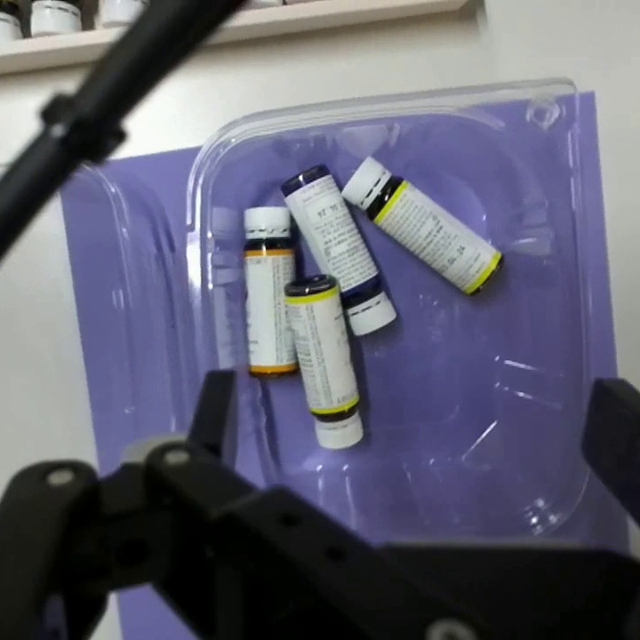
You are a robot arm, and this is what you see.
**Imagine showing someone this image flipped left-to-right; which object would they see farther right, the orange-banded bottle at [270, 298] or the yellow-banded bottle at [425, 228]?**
the orange-banded bottle

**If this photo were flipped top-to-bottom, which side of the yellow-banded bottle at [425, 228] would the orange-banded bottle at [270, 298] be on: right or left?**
left

